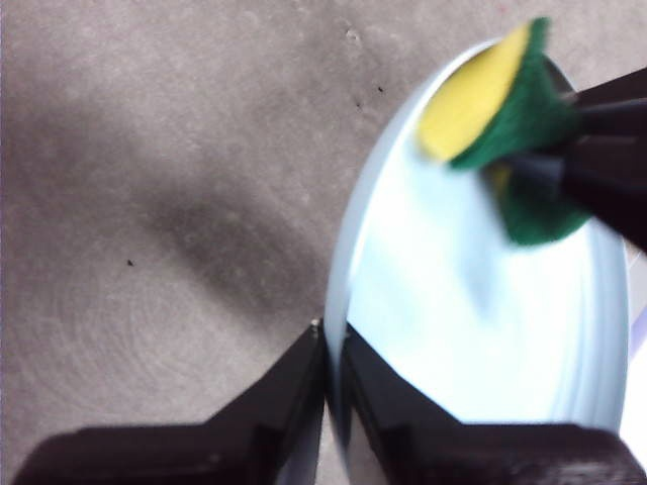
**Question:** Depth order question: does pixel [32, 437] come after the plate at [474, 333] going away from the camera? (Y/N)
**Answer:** Y.

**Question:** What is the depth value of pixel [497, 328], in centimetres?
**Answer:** ~19.1 centimetres.

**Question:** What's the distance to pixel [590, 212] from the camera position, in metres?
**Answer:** ~0.160 metres.

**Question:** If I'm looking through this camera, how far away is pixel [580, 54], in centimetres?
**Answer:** ~43.8 centimetres.

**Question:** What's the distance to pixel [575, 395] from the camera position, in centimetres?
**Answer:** ~21.4 centimetres.

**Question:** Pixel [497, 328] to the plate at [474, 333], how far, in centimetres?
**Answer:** ~1.5 centimetres.

